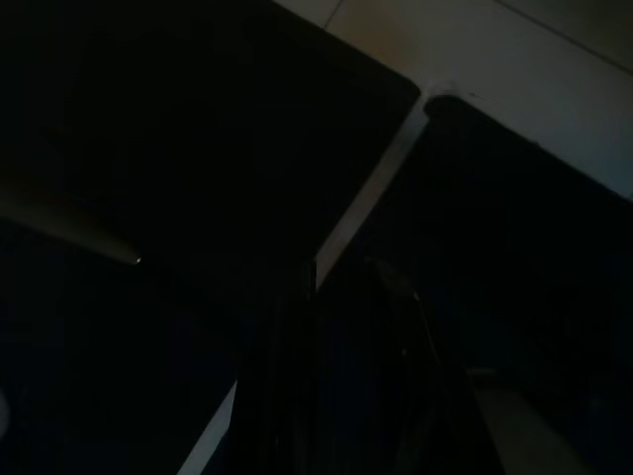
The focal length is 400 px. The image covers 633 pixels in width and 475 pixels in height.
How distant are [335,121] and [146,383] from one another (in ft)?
1.764

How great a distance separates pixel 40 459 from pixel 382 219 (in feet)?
2.254

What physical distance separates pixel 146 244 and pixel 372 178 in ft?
1.301

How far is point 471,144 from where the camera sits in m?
0.643

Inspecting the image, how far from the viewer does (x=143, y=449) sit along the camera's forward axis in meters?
0.641

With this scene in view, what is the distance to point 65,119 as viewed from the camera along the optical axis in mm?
700

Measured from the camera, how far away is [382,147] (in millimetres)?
654

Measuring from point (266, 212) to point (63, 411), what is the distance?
0.474 metres

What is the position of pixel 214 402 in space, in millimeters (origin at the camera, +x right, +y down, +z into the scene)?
(-167, 263, 639)

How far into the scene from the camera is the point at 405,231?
25.24 inches

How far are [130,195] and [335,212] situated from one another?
357 mm

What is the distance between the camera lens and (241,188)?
2.187ft

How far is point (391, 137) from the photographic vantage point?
0.654m

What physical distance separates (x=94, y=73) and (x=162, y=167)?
222 mm

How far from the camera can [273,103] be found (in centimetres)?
67.4

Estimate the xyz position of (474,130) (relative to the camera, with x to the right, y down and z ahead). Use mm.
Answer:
(258, -180, 644)

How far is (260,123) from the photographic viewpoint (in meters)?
0.673

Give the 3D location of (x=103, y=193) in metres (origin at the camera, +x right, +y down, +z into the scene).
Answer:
(-0.372, -0.081, 0.683)
